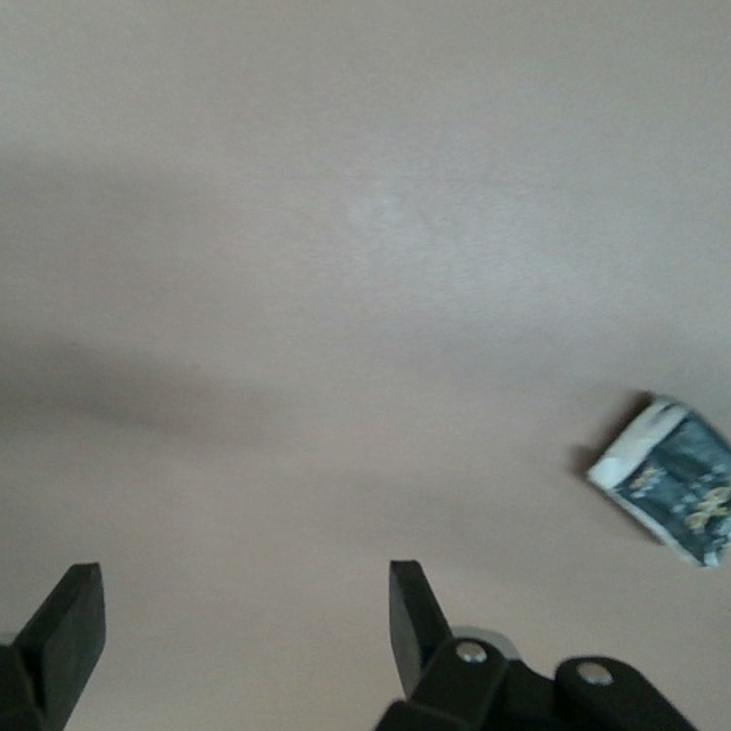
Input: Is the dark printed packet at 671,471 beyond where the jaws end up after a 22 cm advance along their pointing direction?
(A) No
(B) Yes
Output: A
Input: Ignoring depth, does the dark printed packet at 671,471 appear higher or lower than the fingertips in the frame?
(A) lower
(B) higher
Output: B
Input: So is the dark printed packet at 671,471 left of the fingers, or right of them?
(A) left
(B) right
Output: B
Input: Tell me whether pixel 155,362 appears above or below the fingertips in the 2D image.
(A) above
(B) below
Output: A
